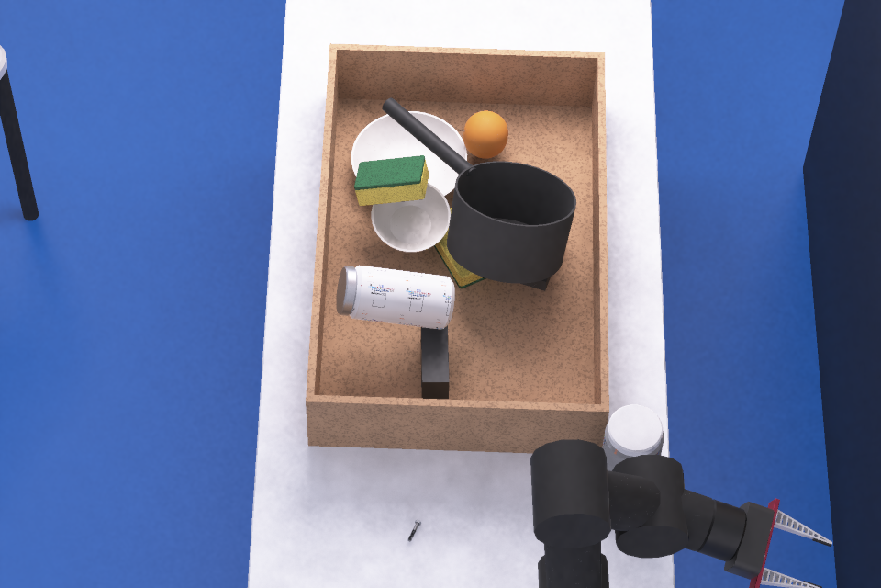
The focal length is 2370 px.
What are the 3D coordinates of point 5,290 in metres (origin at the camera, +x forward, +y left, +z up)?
(4.197, 0.770, 0.006)

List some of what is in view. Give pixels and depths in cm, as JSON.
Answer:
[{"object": "pot", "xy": [502, 201], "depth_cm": 337.2}, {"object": "block", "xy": [434, 363], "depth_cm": 323.0}]

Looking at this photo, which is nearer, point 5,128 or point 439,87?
point 439,87

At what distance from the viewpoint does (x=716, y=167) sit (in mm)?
4370

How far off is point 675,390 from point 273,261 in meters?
1.001

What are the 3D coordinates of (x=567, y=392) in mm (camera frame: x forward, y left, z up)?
(3267, -175, -136)

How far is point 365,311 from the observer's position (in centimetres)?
319.1

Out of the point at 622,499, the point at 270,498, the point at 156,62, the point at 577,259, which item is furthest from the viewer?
the point at 156,62

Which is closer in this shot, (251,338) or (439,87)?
(439,87)

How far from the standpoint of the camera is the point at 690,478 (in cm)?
401.9

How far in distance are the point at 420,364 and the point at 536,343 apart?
0.543 feet

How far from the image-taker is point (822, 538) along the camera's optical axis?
2914 mm

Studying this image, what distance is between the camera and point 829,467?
4.015 meters

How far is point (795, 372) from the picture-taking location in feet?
13.568

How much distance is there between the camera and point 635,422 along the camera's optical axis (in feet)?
10.131

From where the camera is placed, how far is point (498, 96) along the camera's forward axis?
11.545ft

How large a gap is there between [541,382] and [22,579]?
109.1 centimetres

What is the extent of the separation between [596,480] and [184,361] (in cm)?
155.6
